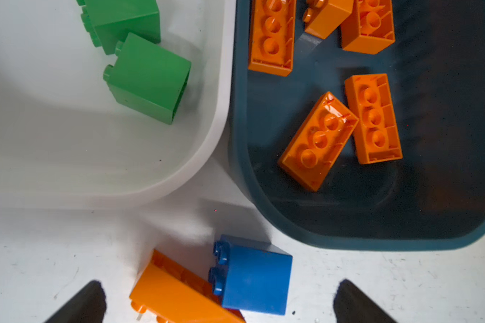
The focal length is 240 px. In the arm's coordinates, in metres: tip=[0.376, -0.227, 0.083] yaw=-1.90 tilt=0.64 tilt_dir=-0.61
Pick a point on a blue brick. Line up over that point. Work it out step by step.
Blue brick: pixel (249, 275)
Going straight down, the gripper lands at: (194, 250)
Error right in the picture ≈ 0.028 m
Error up in the picture ≈ -0.008 m
Picture right, in the arm's axes = (cos(yaw), sin(yaw)) = (cos(-1.90), sin(-1.90)) = (-0.323, -0.946)
Picture up, in the arm's axes = (-sin(yaw), cos(yaw)) = (0.946, -0.323)
Move = error right · picture right + error up · picture up = 0.028 · (-0.323, -0.946) + (-0.008) · (0.946, -0.323) = (-0.017, -0.024) m
Goal = tip + move = (0.376, -0.227) + (-0.017, -0.024) = (0.359, -0.251) m
Distance to move = √((-0.017)² + (-0.024)²) = 0.029 m
Lined up already (within 0.02 m)? 0.029 ≥ 0.02, so no
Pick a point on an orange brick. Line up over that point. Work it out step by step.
Orange brick: pixel (170, 292)
Going straight down, the gripper lands at: (194, 250)
Error right in the picture ≈ -0.015 m
Error up in the picture ≈ -0.014 m
Picture right, in the arm's axes = (cos(yaw), sin(yaw)) = (cos(-1.90), sin(-1.90)) = (-0.323, -0.946)
Picture up, in the arm's axes = (-sin(yaw), cos(yaw)) = (0.946, -0.323)
Move = error right · picture right + error up · picture up = -0.015 · (-0.323, -0.946) + (-0.014) · (0.946, -0.323) = (-0.008, 0.019) m
Goal = tip + move = (0.376, -0.227) + (-0.008, 0.019) = (0.368, -0.208) m
Distance to move = √((-0.008)² + 0.019²) = 0.021 m
Lined up already (within 0.02 m)? 0.021 ≥ 0.02, so no
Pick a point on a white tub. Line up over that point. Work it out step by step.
White tub: pixel (3, 123)
Going straight down, the gripper lands at: (194, 250)
Error right in the picture ≈ -0.119 m
Error up in the picture ≈ 0.075 m
Picture right, in the arm's axes = (cos(yaw), sin(yaw)) = (cos(-1.90), sin(-1.90)) = (-0.323, -0.946)
Picture up, in the arm's axes = (-sin(yaw), cos(yaw)) = (0.946, -0.323)
Move = error right · picture right + error up · picture up = -0.119 · (-0.323, -0.946) + 0.075 · (0.946, -0.323) = (0.109, 0.088) m
Goal = tip + move = (0.376, -0.227) + (0.109, 0.088) = (0.485, -0.139) m
Distance to move = √(0.109² + 0.088²) = 0.140 m
Lined up already (within 0.02 m)? 0.140 ≥ 0.02, so no
